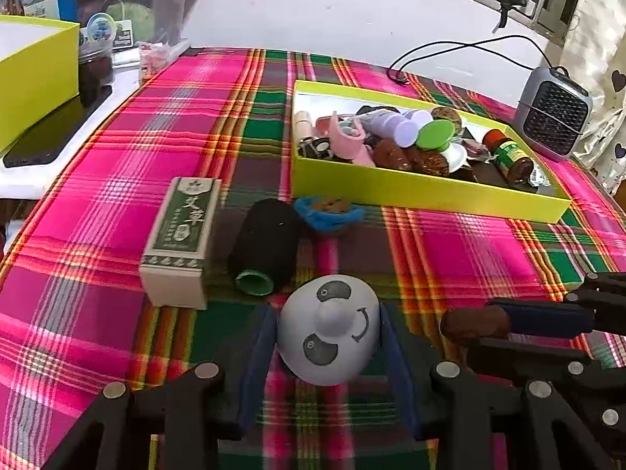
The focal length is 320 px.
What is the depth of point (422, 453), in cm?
11.7
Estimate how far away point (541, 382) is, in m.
0.065
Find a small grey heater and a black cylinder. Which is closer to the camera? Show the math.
Small grey heater: pixel (552, 111), depth ~ 36.6 cm
Black cylinder: pixel (262, 258), depth ~ 14.9 cm
Comparison: 14.9 < 36.6
Closer: black cylinder
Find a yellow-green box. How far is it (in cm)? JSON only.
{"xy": [311, 176], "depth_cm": 21.1}
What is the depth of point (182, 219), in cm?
15.0
